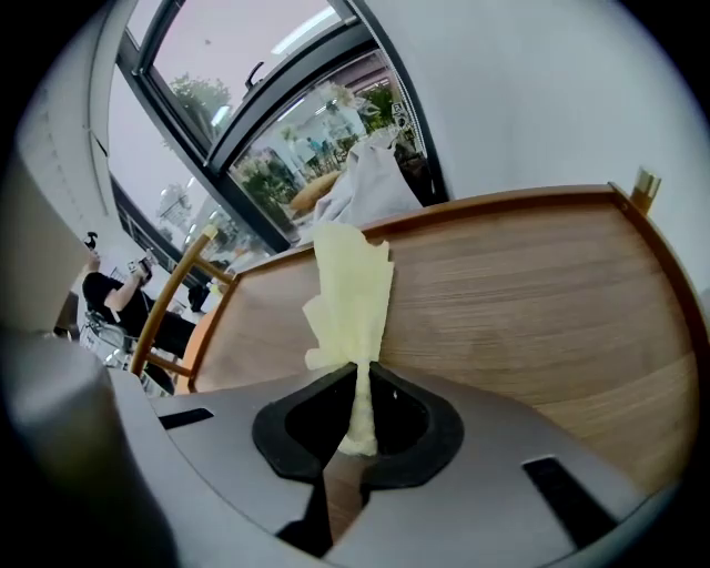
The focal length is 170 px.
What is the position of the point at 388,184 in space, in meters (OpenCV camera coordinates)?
(0.056, -0.200, 0.313)

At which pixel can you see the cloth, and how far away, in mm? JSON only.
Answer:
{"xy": [351, 290], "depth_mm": 132}

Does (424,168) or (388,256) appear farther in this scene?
(424,168)

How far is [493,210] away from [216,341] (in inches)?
17.75

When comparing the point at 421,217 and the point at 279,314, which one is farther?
the point at 279,314

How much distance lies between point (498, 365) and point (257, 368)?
21.8 centimetres

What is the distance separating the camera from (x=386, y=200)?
32.0 cm

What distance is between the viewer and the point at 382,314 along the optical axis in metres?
0.13

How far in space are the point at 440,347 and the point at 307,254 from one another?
0.664 ft

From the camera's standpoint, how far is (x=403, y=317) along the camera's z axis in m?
0.12

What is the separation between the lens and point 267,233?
0.85 m

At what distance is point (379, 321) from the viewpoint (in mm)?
124

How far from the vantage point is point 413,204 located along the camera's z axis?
0.988 ft

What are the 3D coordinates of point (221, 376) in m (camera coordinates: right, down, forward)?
(-0.208, 0.140, 0.187)

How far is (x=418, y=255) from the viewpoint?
13.8 cm

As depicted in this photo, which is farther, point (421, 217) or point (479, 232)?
point (421, 217)

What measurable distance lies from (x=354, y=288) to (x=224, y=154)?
89.4cm

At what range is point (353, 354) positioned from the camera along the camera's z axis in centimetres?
11.3
